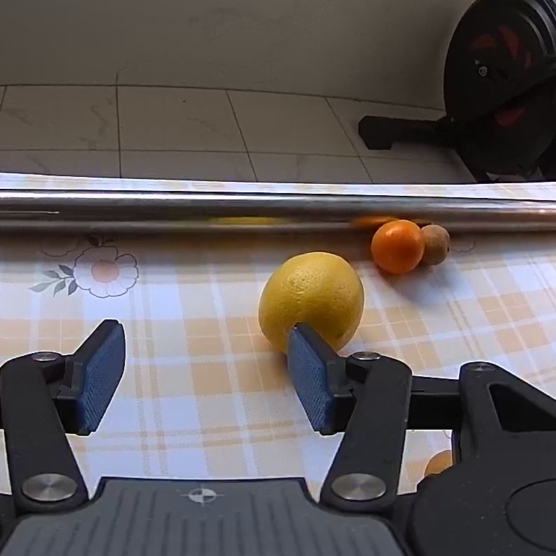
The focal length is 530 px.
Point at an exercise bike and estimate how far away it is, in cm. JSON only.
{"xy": [527, 74], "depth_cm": 100.1}
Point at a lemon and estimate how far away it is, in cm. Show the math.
Location: (316, 290)
Edges: (259, 303), (364, 300)
Apparent size = sqrt((364 - 259)**2 + (303 - 300)**2) = 105 px
Actual size ~ 5.5 cm
Distance from the camera = focal length * actual size / apparent size = 530 * 5.5 / 105 = 27.8 cm
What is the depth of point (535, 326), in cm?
32.4
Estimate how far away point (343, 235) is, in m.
0.363
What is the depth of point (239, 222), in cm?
33.7
